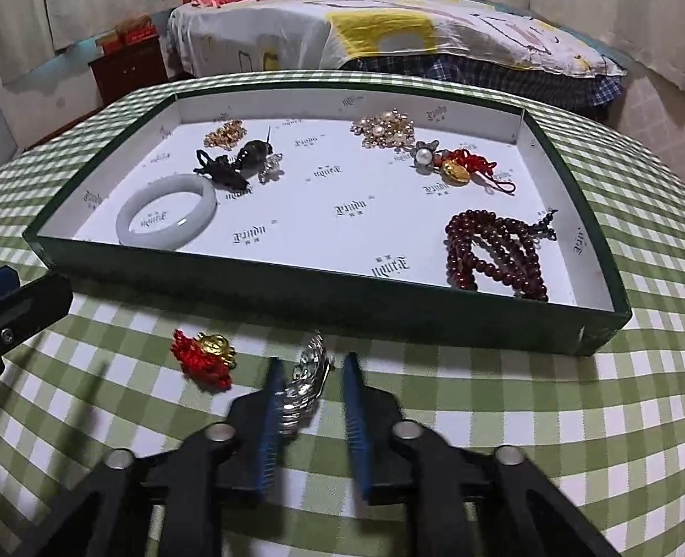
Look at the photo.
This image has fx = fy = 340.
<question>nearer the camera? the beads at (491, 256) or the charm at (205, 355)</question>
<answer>the charm</answer>
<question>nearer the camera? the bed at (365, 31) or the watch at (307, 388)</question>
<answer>the watch</answer>
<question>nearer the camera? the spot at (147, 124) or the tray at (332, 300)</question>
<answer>the tray at (332, 300)</answer>
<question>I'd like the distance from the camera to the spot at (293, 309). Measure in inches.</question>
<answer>approx. 5.4 in</answer>
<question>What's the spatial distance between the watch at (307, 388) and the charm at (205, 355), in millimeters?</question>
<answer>approx. 41 mm</answer>
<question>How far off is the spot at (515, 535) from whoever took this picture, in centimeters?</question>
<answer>approx. 4.5 cm</answer>
